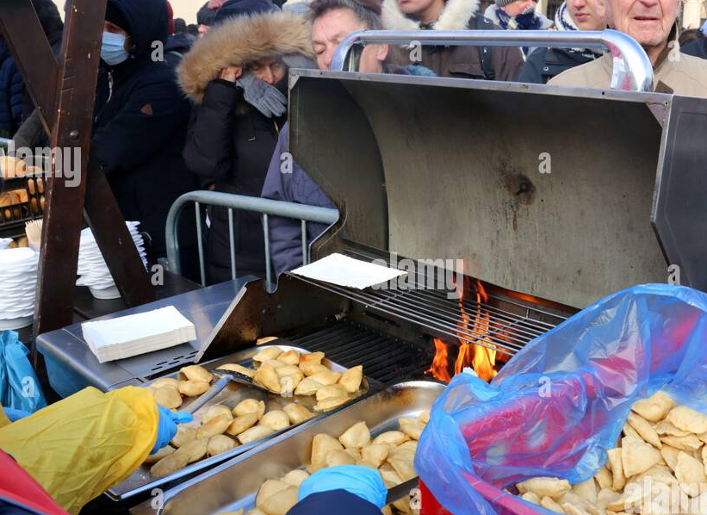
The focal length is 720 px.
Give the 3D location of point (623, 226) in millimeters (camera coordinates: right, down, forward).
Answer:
(788, -90, 2054)

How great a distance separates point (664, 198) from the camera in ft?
5.15

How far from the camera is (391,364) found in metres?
2.58

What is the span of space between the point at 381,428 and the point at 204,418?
563 mm

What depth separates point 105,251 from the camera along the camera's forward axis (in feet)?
11.1

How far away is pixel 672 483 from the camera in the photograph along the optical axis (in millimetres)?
1330

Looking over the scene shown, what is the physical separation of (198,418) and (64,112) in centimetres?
141

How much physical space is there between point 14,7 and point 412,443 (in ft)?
7.49

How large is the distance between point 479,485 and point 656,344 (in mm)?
709

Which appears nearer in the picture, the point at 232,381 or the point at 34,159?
the point at 232,381

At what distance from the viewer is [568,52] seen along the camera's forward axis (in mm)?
3462

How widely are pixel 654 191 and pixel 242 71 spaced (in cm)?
278

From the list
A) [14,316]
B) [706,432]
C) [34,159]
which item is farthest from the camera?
[34,159]

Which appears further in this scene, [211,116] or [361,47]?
[211,116]

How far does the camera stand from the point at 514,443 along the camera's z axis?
4.69ft

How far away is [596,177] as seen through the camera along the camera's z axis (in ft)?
6.81

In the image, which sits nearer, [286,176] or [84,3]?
[84,3]

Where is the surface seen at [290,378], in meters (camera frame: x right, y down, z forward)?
(-0.21, 0.41, 2.45)

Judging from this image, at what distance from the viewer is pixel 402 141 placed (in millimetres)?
2653

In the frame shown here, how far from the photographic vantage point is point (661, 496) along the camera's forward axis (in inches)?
50.9

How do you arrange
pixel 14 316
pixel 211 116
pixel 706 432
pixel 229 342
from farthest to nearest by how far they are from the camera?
pixel 211 116
pixel 14 316
pixel 229 342
pixel 706 432

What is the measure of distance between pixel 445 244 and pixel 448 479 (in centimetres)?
154

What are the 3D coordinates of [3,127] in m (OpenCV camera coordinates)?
(-2.90, -1.07, 6.41)
